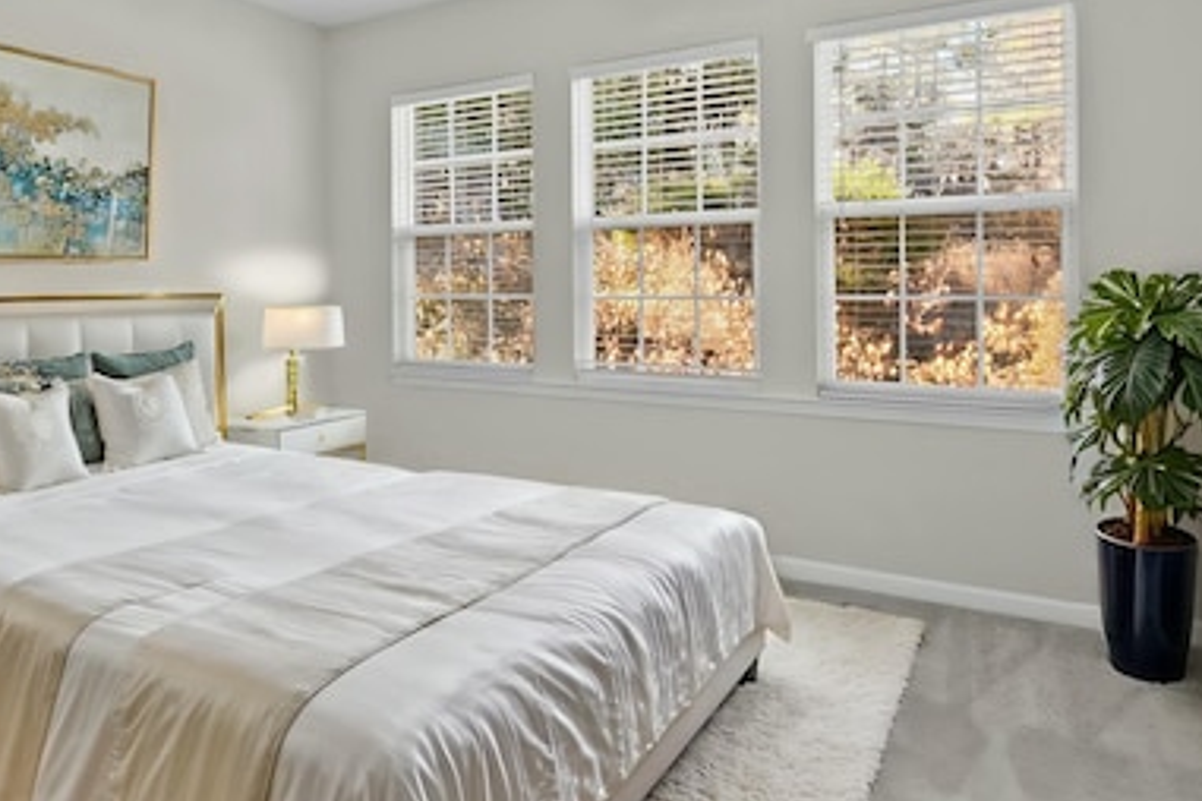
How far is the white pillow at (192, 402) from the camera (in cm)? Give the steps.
Edge pixels: (181, 362), (217, 443)
Actual size ≈ 39.1 cm
Apparent size = √((217 − 181)² + (443 − 362)²) = 89 px
Focal length ≈ 940 px
Distance = focal length × actual size / apparent size = 940 × 39.1 / 89 = 413.0 cm
